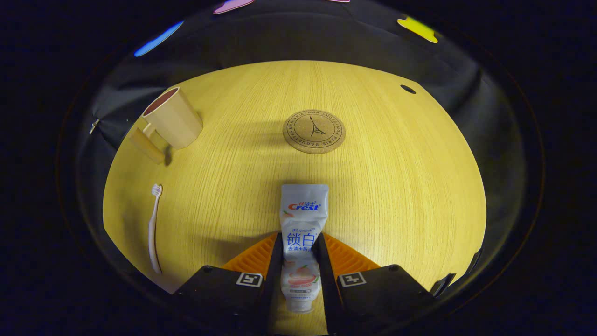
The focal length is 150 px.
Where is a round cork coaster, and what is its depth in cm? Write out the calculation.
Location: (314, 131)
Opposite edges: (282, 131), (345, 131)
Apparent span = 345 - 282 = 63 px
Physical span ≈ 9.6 cm
Depth = focal length · physical span / apparent span = 150 · 9.6 / 63 = 22.9 cm
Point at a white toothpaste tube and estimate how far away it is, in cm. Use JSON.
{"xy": [303, 204], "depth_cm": 13.2}
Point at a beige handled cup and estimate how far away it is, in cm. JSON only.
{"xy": [179, 115], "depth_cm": 15.8}
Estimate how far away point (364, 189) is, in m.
0.173
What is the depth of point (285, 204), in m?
0.132
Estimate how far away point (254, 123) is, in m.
0.230
